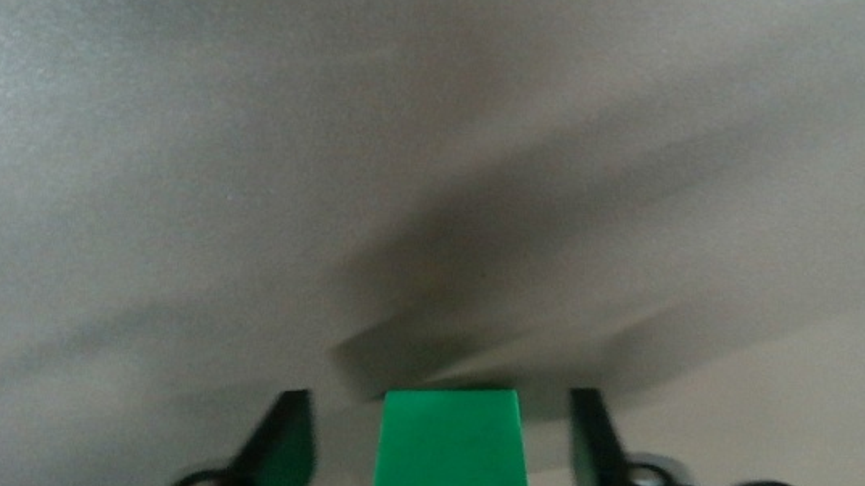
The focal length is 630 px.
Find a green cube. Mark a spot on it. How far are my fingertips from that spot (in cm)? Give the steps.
Where the fingertips would meet: at (441, 414), depth ≈ 16.4 cm
Green cube: at (450, 465), depth ≈ 15.1 cm
Forward = object depth - fingertip depth = 15.1 - 16.4 = -1.3 cm
Right of the fingertips ≈ 0.3 cm
Down from the fingertips ≈ 0.8 cm
Straight-line distance = √(forward² + right² + down²) = √((-1.3)² + 0.3² + 0.8²) = 1.6 cm
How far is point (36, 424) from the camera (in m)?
0.17
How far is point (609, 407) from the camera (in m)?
0.18
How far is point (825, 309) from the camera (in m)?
0.17
